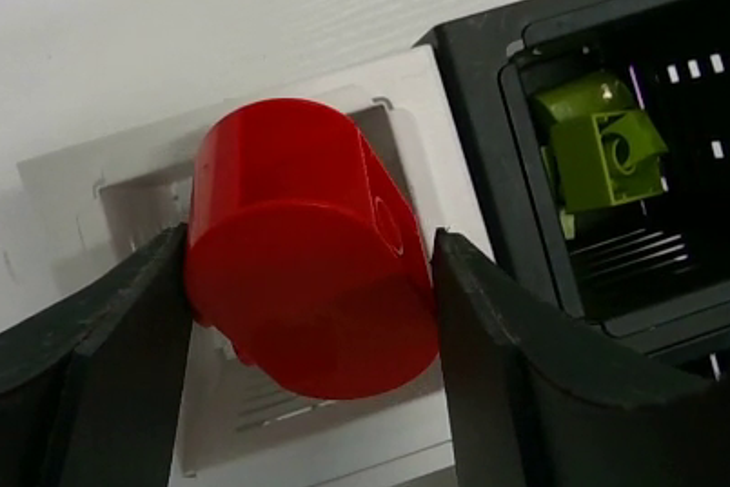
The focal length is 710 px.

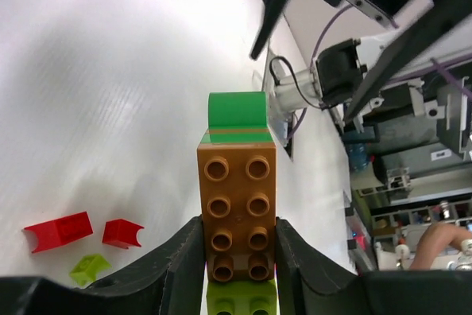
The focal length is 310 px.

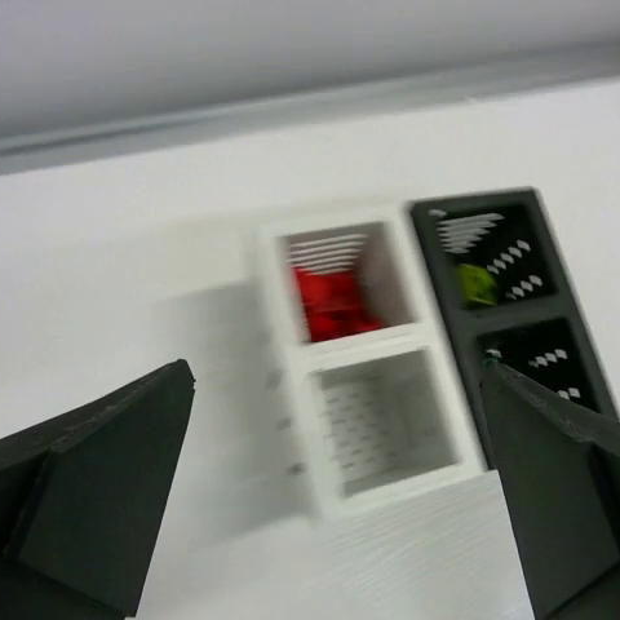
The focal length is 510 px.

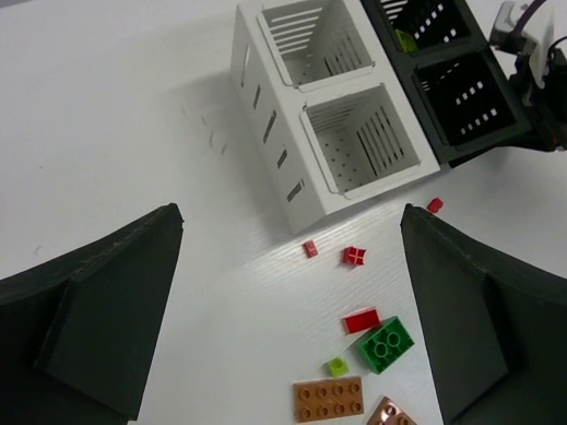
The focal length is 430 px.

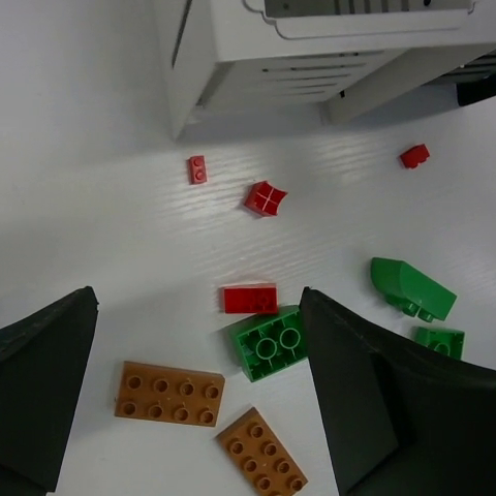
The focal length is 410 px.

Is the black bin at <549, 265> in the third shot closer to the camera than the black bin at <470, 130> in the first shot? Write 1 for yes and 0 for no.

0

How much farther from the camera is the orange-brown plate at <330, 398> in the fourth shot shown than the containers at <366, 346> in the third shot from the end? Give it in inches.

3.1 inches

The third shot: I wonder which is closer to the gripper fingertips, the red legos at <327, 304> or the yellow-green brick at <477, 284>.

The red legos

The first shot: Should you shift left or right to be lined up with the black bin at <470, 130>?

Right

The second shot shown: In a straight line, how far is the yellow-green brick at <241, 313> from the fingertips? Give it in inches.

About 1.5 inches

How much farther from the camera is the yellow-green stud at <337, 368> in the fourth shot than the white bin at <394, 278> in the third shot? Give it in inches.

2.2 inches

